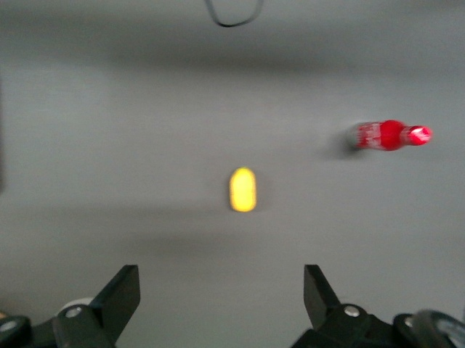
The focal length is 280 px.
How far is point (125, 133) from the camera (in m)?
0.548
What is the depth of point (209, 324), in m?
0.606
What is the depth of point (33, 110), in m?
0.538
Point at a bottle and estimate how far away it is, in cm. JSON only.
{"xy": [386, 135], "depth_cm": 43.2}
